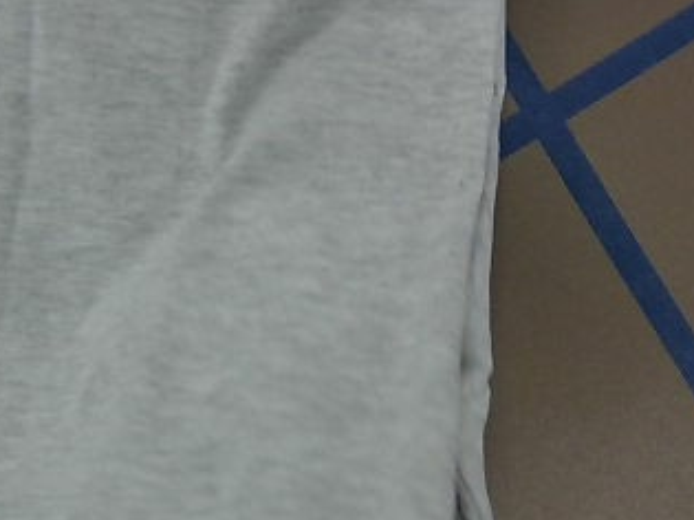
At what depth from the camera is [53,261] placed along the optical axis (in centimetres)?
28.5

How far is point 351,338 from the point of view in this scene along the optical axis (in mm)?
285

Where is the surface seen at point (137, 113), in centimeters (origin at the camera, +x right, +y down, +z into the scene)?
(-6.0, -4.2, 28.8)

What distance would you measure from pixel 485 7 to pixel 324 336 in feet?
0.343

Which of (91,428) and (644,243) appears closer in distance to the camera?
(91,428)

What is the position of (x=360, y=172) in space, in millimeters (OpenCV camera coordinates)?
(4, -25, 290)

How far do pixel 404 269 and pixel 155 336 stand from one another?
0.235 feet

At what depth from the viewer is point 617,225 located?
0.304 m

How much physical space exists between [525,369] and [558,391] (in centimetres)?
1.2

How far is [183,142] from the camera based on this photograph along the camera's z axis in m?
0.289

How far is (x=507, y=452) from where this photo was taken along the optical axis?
30.1 cm

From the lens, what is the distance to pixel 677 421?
30.6 centimetres

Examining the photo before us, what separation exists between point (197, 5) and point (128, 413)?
0.117m

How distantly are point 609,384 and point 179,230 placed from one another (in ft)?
0.439

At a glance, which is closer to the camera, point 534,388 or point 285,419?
point 285,419

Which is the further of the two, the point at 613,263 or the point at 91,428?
the point at 613,263

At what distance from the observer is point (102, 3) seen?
0.944ft

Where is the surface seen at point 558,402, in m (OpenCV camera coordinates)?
(0.062, 0.042, 0.303)

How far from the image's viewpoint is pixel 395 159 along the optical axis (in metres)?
0.290

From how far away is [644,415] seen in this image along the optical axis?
306 mm

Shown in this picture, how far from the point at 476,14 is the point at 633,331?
104 millimetres
